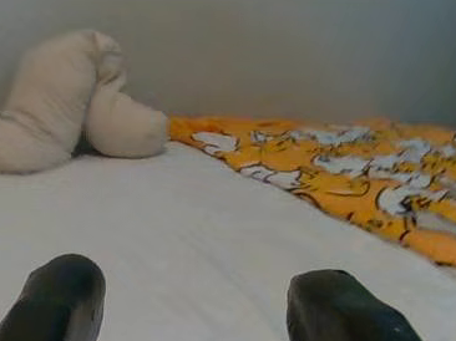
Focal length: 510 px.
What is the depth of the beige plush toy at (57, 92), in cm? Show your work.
Actual span ≈ 26.1 cm
Opposite edges: (50, 39), (66, 160)
Span in pixels = √((66 − 50)² + (160 − 39)²) = 122 px
Depth = focal length × actual span ÷ span in pixels = 510 × 26.1 ÷ 122 = 109.1 cm
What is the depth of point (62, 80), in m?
1.064
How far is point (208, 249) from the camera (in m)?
0.691
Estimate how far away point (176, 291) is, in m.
0.579
